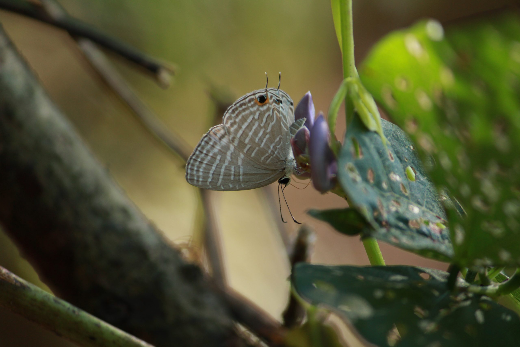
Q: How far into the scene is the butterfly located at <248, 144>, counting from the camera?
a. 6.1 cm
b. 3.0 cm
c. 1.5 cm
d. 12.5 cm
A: d
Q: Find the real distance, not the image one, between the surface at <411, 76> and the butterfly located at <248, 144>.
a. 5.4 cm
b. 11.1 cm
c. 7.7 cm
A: a
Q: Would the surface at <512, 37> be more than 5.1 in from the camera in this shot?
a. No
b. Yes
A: a
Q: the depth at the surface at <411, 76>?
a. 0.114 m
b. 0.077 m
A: b
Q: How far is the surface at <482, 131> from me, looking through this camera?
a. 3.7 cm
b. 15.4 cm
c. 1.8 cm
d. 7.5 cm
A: d
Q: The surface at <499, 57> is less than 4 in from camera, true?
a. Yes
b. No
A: a
